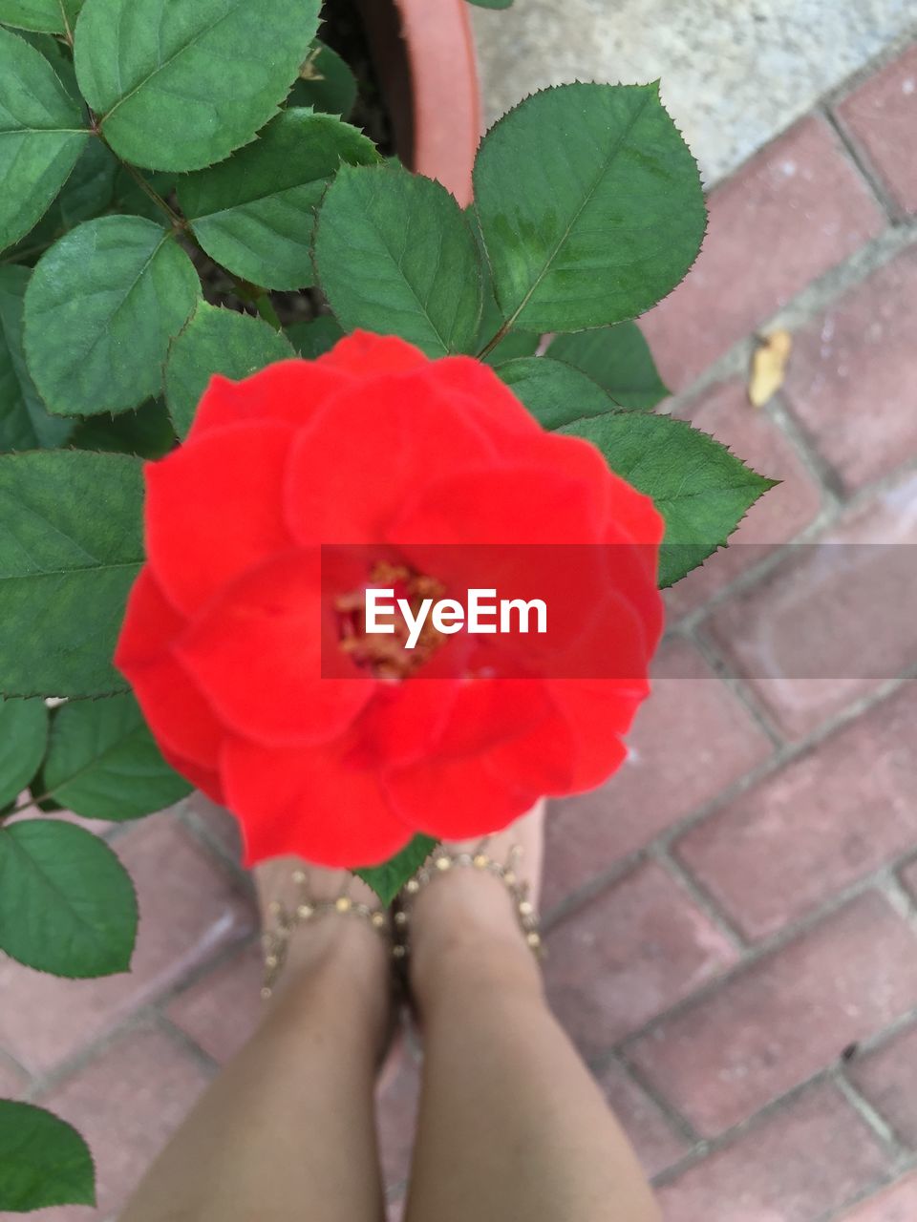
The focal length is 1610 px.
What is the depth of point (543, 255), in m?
0.307
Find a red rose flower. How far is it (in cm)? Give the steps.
Location: (365, 692)
Edge pixels: (368, 864), (375, 336)
Size in pixels = sqrt((375 - 368)**2 + (864 - 336)**2) = 528 px
True size ~ 8.1 cm
Depth = focal length * true size / size in pixels = 1610 * 8.1 / 528 = 24.7 cm
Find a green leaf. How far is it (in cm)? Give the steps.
Location: (587, 206)
Edge pixels: (560, 328), (611, 87)
Size in pixels = sqrt((611 - 560)**2 + (328 - 87)**2) = 246 px
True size ~ 4.6 cm
Depth = focal length * true size / size in pixels = 1610 * 4.6 / 246 = 30.1 cm
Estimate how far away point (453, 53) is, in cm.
38.8
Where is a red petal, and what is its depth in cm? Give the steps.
Location: (501, 507)
Edge pixels: (392, 522), (597, 505)
Size in pixels = sqrt((597 - 392)**2 + (522 - 505)**2) = 206 px
True size ~ 3.2 cm
Depth = focal length * true size / size in pixels = 1610 * 3.2 / 206 = 25.0 cm
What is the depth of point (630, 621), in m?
0.255
